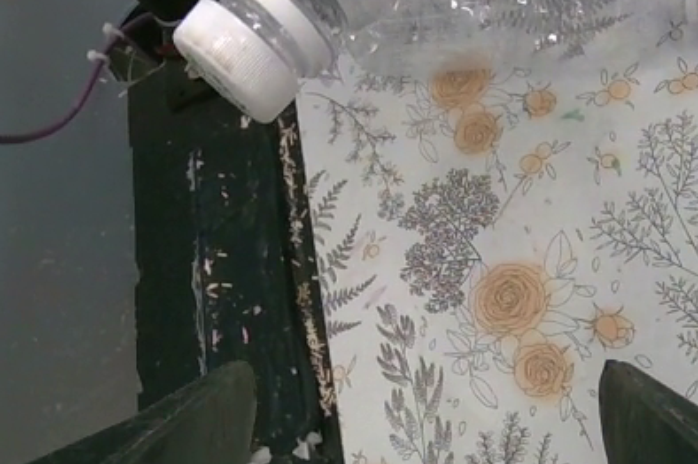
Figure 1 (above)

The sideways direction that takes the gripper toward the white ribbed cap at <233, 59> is left.
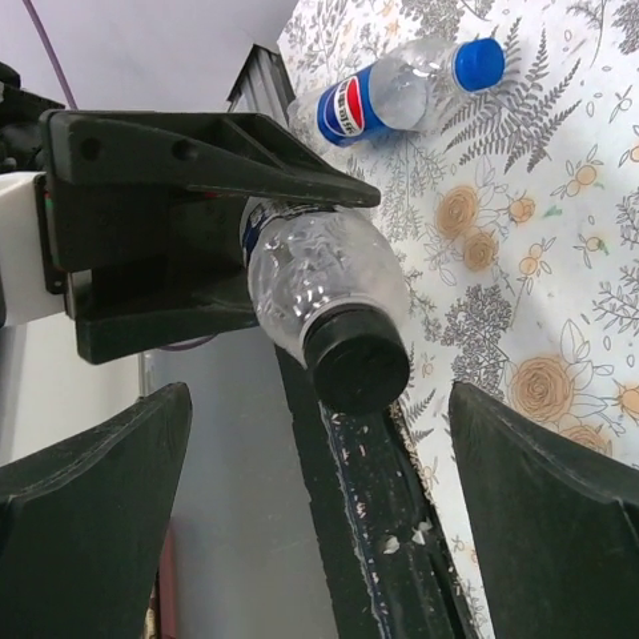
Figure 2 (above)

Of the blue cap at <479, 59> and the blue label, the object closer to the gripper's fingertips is the blue cap.
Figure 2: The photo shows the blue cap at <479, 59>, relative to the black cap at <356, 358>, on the right.
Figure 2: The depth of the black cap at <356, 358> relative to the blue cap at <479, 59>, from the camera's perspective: closer.
